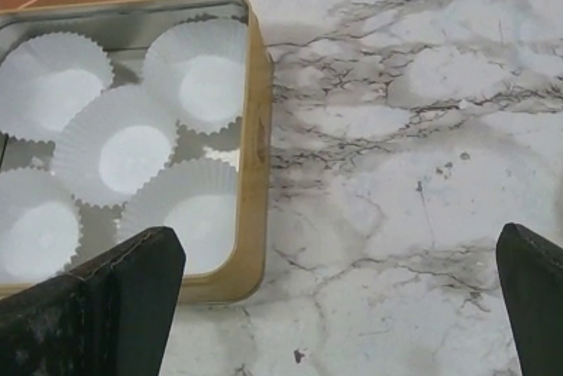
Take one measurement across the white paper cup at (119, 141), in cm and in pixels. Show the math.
Real size ≈ 7.3 cm
Opposite edges: (68, 187), (160, 106)
Apparent size = √((160 − 68)² + (187 − 106)²) = 123 px
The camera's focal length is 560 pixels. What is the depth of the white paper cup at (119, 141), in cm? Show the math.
Distance = focal length × real size ÷ apparent size = 560 × 7.3 ÷ 123 = 33.2 cm
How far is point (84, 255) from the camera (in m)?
0.319
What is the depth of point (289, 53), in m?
0.394
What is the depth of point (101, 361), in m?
0.105
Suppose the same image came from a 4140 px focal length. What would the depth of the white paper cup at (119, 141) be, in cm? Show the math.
Distance = focal length × real size ÷ apparent size = 4140 × 7.3 ÷ 123 = 245.7 cm
